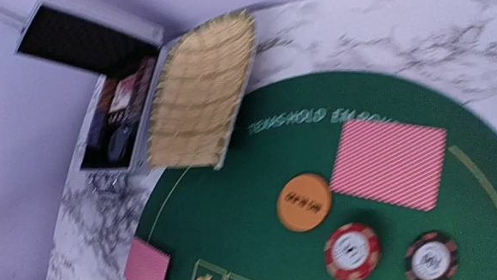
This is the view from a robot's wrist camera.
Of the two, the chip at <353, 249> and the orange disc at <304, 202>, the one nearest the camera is the chip.
